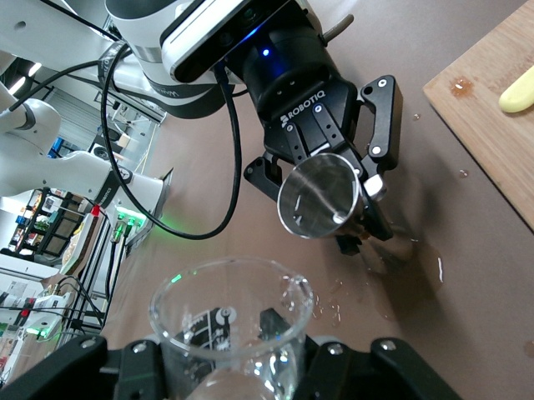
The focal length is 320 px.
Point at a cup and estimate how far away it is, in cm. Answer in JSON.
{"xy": [230, 317], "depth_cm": 13.7}
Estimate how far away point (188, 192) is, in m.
0.745
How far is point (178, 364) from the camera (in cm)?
9.8
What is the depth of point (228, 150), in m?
0.660
